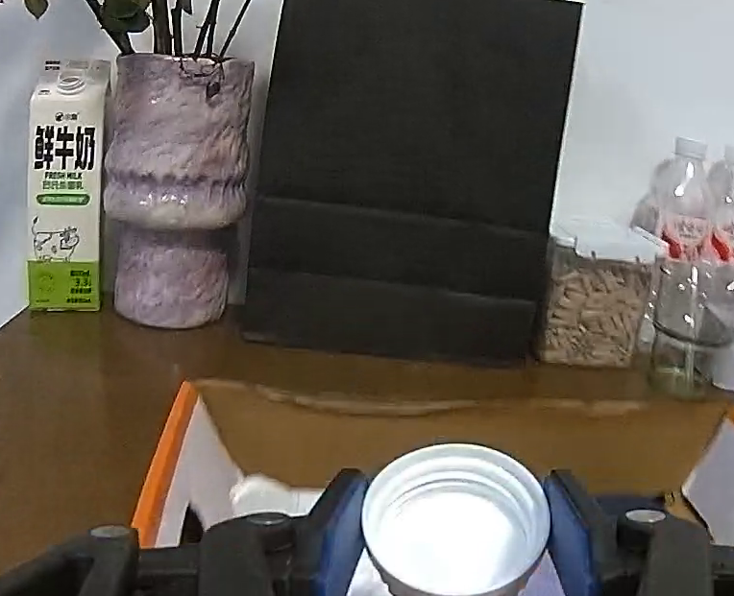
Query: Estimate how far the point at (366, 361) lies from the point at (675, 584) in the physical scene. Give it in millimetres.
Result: 543
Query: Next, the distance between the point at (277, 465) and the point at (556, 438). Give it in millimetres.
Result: 159
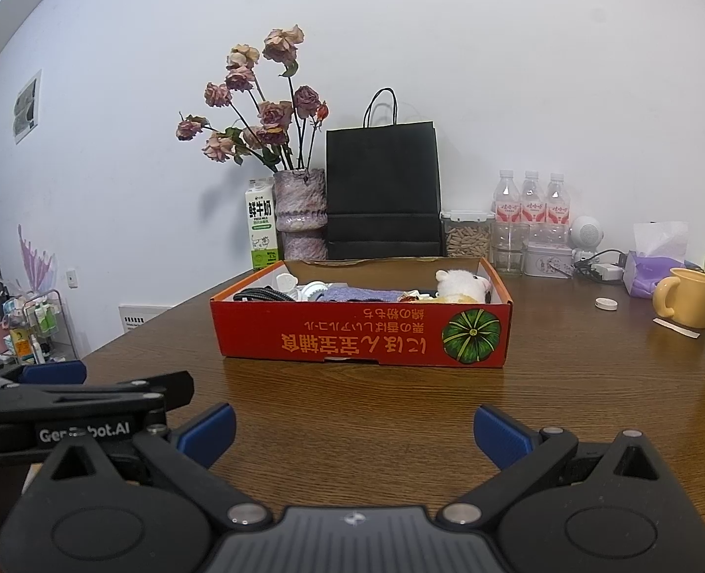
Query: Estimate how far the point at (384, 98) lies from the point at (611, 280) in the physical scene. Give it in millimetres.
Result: 673
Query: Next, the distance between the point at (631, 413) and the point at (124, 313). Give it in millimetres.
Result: 1568
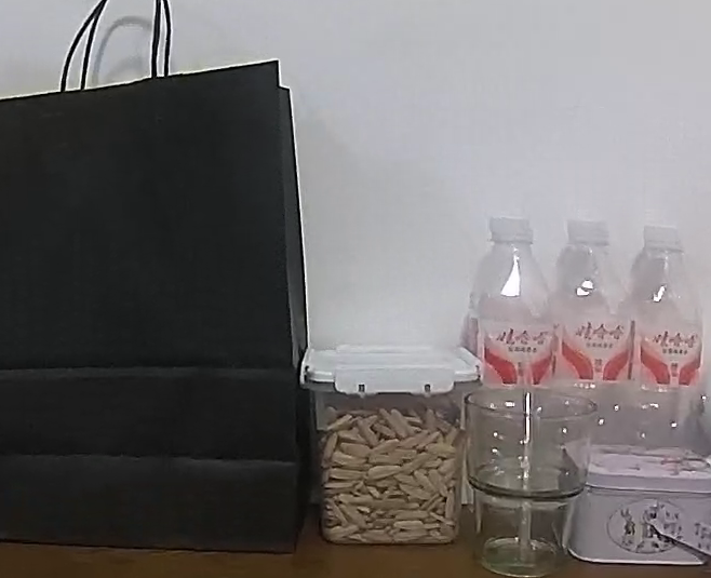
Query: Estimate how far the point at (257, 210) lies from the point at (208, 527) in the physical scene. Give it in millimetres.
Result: 215
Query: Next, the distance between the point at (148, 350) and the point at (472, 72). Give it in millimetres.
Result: 328
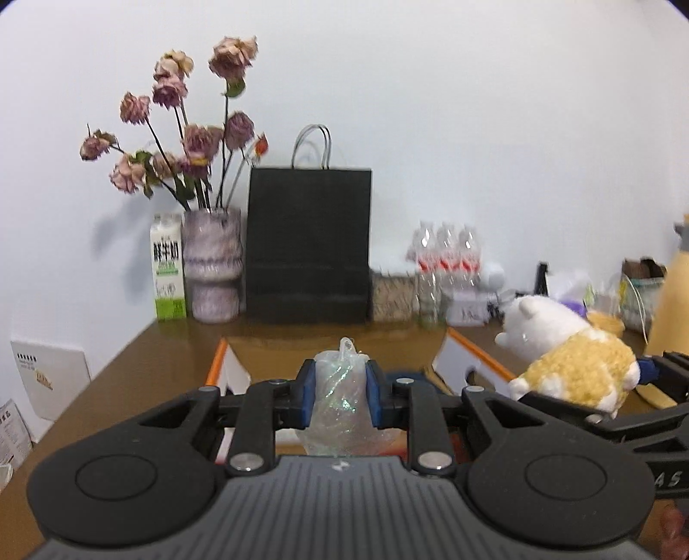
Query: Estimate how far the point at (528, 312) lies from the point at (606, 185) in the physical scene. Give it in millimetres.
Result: 1081
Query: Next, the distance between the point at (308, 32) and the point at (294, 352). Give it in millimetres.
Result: 744
